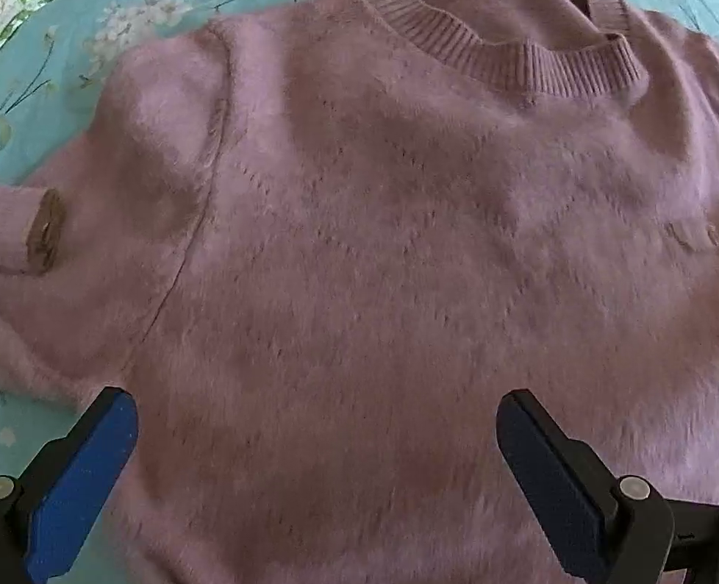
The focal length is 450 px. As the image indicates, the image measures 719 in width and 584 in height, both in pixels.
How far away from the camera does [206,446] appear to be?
170mm

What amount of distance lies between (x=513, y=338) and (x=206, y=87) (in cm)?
19.6

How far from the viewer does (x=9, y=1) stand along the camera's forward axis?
232 millimetres

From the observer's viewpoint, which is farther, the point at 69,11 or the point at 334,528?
the point at 69,11

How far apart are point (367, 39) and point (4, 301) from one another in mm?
255

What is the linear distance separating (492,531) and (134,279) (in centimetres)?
18.7

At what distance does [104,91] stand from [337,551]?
263mm

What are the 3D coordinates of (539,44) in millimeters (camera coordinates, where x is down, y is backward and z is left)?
(-141, -221, -108)

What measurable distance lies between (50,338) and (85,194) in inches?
3.19

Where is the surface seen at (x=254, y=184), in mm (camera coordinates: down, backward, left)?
(-51, -207, 50)

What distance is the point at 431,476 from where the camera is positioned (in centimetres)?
15.7

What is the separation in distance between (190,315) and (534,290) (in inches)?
6.02

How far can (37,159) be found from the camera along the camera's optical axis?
0.743 ft

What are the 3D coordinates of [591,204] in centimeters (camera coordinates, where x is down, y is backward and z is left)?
(-4.2, -20.5, -11.8)

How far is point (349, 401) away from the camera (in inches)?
6.94

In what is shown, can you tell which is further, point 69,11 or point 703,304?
point 69,11

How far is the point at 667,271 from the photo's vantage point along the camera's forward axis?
0.195 m

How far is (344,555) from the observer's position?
153 mm

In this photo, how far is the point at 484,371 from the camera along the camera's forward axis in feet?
0.591

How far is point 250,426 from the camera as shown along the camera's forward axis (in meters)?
0.173

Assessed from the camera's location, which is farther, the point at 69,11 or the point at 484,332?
the point at 69,11
